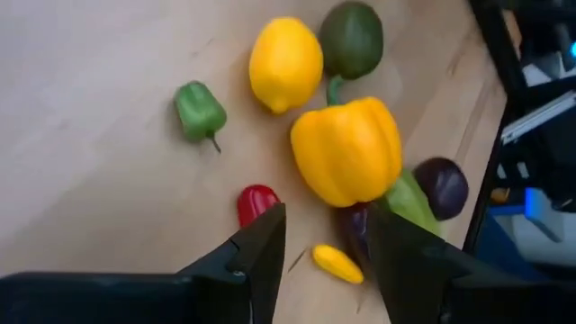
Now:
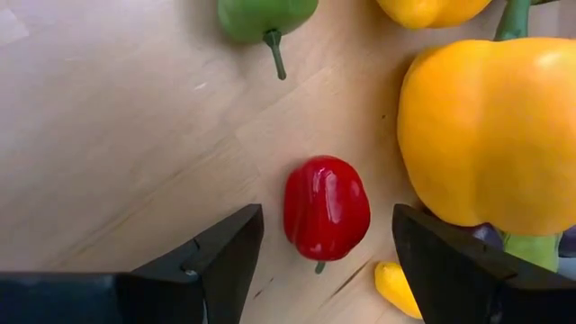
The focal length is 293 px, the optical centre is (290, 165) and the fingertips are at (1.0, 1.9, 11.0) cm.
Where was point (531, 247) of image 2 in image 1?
[392, 204]
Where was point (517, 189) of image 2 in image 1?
[344, 176]
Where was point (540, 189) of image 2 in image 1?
[353, 173]
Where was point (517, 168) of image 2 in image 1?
[342, 166]
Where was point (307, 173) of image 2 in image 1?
[244, 196]
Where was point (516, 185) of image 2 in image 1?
[343, 175]
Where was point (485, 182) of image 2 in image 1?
[336, 177]
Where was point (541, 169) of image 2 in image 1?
[349, 163]
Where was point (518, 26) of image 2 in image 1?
[334, 100]
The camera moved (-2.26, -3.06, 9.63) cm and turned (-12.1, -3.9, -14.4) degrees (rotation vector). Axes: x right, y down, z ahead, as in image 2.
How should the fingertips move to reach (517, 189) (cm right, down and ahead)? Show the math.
In image 1: (344, 176)
Lens distortion: small
With the camera's turn undone = (344, 176) rotated by (12.1, 3.9, 14.4) degrees = (369, 130)
Parallax in x = 369 - 517 = -148 px
Pixels from centre = 369 - 290 = 79 px
Depth = (focal length * move right - pixels from centre * move ahead) / parallax = (293 * (-2.26) - 79 * 9.63) / (-148) = (-662.18 - 760.77) / (-148) = -1422.95 / (-148) = 9.6 cm
Right of the camera ≈ 7.6 cm
Down from the camera ≈ 0.8 cm
Offset = (right, down, depth) - fingertips = (7.6, 0.8, 9.6) - (1.0, 1.9, 11.0) = (6.6, -1.1, -1.4) cm
Between the fingers? no
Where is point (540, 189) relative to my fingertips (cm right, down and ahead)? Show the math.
In image 1: (353, 173)
Lens distortion: small
With the camera's turn undone = (353, 173) rotated by (12.1, 3.9, 14.4) degrees = (379, 129)
Parallax in x = 379 - 540 = -161 px
Pixels from centre = 379 - 290 = 89 px
Depth = (focal length * move right - pixels from centre * move ahead) / parallax = (293 * (-2.26) - 89 * 9.63) / (-161) = (-662.18 - 857.07) / (-161) = -1519.25 / (-161) = 9.4 cm
Right of the camera = (x - centre x) * depth / focal length = (540 - 290) * 9.4 / 293 = 8.0 cm
Down from the camera = (y - centre y) * depth / focal length = (189 - 165) * 9.4 / 293 = 0.8 cm
Offset = (right, down, depth) - fingertips = (8.0, 0.8, 9.4) - (1.0, 1.9, 11.0) = (7.0, -1.1, -1.6) cm
Between the fingers? no
